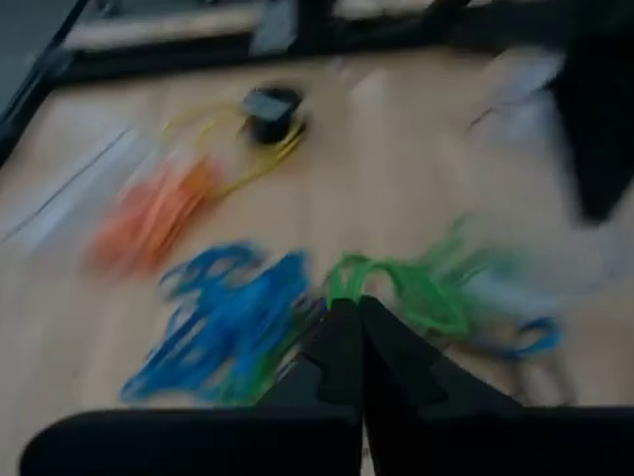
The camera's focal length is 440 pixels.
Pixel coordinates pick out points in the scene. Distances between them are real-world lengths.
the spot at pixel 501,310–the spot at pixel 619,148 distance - 141 mm
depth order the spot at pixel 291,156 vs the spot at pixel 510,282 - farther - the spot at pixel 291,156
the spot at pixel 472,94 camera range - 485 mm
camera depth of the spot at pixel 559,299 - 314 mm
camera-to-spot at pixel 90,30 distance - 667 mm
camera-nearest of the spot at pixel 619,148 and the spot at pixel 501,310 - the spot at pixel 619,148
